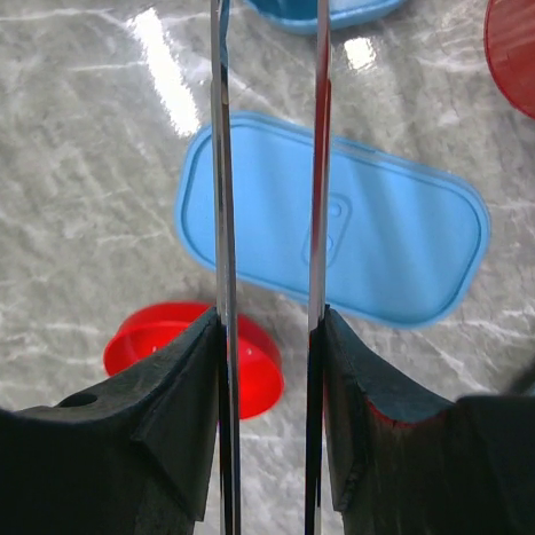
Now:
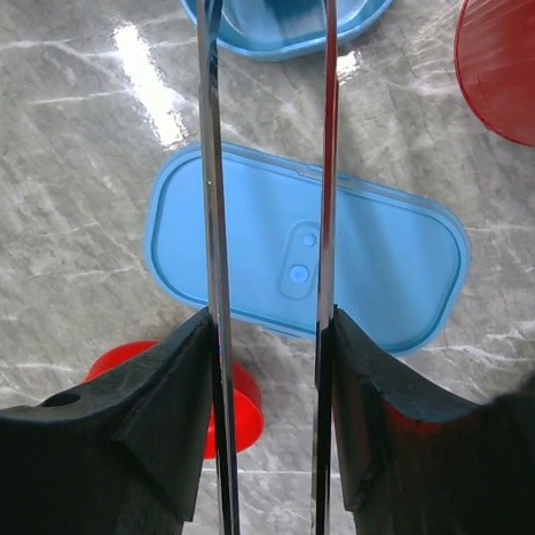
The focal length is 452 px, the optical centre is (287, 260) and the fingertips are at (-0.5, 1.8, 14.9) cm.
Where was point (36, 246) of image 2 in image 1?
[69, 210]
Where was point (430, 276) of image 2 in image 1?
[449, 251]
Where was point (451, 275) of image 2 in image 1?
[471, 251]
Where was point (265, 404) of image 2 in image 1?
[283, 371]
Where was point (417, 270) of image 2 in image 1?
[437, 245]
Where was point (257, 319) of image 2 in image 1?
[279, 286]
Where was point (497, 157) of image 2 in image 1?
[521, 135]
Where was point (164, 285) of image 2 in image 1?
[192, 251]
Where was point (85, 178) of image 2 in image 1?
[120, 144]
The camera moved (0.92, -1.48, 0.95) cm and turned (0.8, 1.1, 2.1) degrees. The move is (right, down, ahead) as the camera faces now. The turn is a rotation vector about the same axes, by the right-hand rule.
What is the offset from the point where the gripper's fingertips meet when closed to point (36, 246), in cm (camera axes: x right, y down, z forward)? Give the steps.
Match in image 1: (69, 210)
Lens distortion: small
Without the rotation = (69, 210) rotated by (-0.8, -1.1, -2.1) degrees = (57, 224)
Disparity in y = 224 - 246 = -22 px
Pixels from centre = 224 - 260 = -36 px
Depth = (focal length · move down - pixels from centre · move ahead) / disparity = (452 · (-1.48) - (-36) · 0.95) / (-22) = (-668.96 - (-34.2)) / (-22) = -634.76 / (-22) = 28.9 cm
Right of the camera ≈ -16.3 cm
Down from the camera ≈ -0.9 cm
From the fingertips = (right, down, depth) - fingertips = (-16.3, -0.9, 28.9) - (-0.5, 1.8, 14.9) = (-15.8, -2.7, 14.0) cm
Between the fingers? no
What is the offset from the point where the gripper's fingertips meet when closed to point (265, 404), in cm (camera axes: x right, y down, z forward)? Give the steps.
Match in image 1: (283, 371)
Lens distortion: small
Without the rotation = (283, 371) rotated by (-0.8, -1.1, -2.1) degrees = (278, 378)
Disparity in y = 378 - 404 = -26 px
Pixels from centre = 378 - 260 = 118 px
Depth = (focal length · move down - pixels from centre · move ahead) / disparity = (452 · (-1.48) - 118 · 0.95) / (-26) = (-668.96 - 112.1) / (-26) = -781.06 / (-26) = 30.0 cm
Right of the camera = (x - centre x) · depth / focal length = (265 - 287) · 30.0 / 452 = -1.5 cm
Down from the camera = (y - centre y) · depth / focal length = (404 - 260) · 30.0 / 452 = 9.6 cm
From the fingertips = (right, down, depth) - fingertips = (-1.5, 9.6, 30.0) - (-0.5, 1.8, 14.9) = (-1.0, 7.8, 15.1) cm
Between the fingers? no
